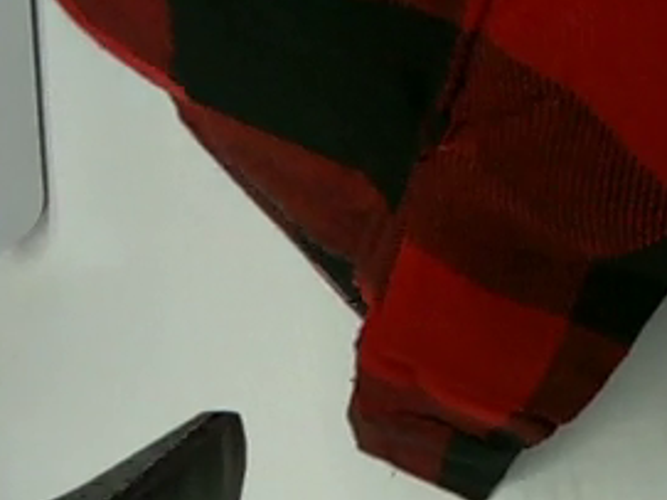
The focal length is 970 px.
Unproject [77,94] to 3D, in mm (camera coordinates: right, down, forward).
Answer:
(-84, -51, 344)

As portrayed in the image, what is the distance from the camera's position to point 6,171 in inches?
13.85

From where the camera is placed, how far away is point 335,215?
0.457 ft

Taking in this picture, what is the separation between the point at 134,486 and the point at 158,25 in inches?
2.24

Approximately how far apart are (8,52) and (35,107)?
2.0cm

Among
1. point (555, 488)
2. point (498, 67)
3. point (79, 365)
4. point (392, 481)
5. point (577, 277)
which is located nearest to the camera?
point (498, 67)

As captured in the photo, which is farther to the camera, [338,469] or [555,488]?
[338,469]

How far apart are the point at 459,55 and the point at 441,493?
0.130 metres

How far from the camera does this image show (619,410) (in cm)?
17.8

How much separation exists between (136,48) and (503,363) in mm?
67

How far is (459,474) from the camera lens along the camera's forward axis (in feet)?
0.627

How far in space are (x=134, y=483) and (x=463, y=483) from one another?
0.095m

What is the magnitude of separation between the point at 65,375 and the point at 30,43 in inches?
4.63

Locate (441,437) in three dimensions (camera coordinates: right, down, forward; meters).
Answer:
(0.020, 0.035, 0.179)

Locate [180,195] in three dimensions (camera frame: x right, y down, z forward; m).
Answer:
(-0.044, -0.015, 0.295)

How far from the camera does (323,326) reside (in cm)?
24.4

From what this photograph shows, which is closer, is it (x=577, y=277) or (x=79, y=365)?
(x=577, y=277)

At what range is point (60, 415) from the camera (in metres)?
0.350

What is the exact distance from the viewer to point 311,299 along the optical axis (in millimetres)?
248

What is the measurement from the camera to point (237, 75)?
12.5 cm

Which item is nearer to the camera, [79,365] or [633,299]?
[633,299]

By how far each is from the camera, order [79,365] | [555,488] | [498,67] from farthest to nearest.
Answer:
[79,365]
[555,488]
[498,67]

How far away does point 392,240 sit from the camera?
135 mm
